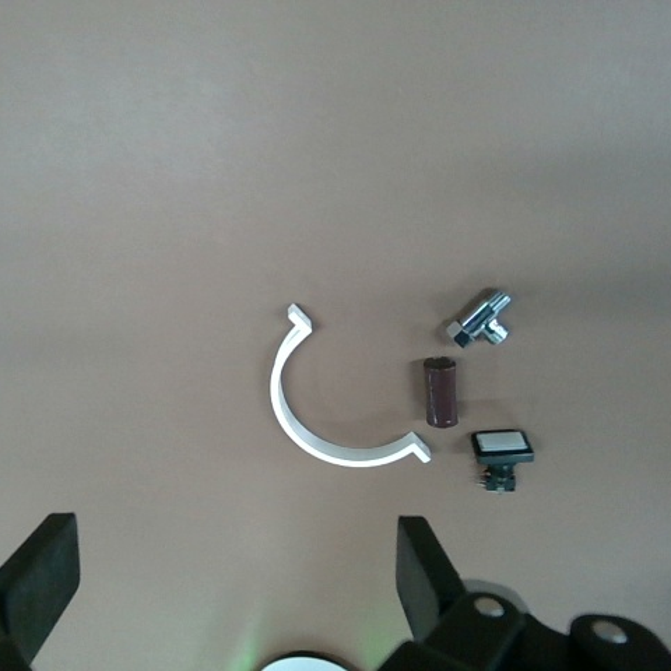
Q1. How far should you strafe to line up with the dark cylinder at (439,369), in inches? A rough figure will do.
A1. 6 inches to the right

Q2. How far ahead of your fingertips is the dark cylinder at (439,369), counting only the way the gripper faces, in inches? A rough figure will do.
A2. 13 inches

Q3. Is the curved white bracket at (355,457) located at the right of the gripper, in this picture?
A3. yes

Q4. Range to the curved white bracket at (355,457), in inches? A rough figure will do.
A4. 21 inches

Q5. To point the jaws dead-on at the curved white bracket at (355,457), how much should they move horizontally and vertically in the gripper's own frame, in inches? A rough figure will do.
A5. 4 inches to the right, then 3 inches down

